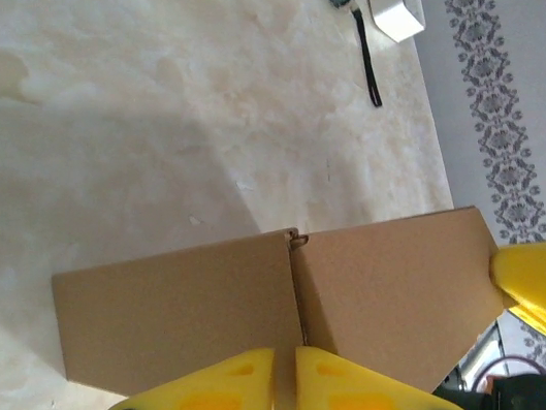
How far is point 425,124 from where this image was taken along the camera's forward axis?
0.602m

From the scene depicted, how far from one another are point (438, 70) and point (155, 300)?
2.281 feet

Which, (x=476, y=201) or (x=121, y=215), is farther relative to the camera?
(x=476, y=201)

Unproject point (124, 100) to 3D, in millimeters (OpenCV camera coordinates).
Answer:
(-88, -62, 244)

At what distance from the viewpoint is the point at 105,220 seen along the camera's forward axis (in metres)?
0.220

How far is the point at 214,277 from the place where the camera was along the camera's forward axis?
4.47 inches

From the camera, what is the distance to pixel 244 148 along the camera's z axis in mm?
309

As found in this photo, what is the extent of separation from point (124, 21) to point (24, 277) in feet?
0.538

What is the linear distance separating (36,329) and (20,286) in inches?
0.84

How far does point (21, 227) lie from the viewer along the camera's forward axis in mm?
190

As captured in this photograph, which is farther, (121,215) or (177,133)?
(177,133)

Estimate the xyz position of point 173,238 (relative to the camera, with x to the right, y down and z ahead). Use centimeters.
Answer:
(-6.0, 2.0, 24.8)

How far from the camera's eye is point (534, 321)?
203 mm

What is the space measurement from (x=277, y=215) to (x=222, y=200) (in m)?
0.055

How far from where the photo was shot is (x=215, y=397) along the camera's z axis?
7.0 centimetres

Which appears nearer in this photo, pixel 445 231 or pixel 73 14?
pixel 445 231

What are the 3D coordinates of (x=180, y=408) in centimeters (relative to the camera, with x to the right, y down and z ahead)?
(-1.6, 3.4, 6.7)

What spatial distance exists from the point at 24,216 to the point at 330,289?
16.4 centimetres

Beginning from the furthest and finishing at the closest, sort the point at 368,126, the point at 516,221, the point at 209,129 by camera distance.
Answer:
the point at 516,221 > the point at 368,126 > the point at 209,129

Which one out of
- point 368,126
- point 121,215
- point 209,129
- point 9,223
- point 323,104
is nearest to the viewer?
point 9,223

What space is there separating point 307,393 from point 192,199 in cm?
20.8

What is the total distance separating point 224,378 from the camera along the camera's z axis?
74mm

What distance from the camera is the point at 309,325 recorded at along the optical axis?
3.61 inches
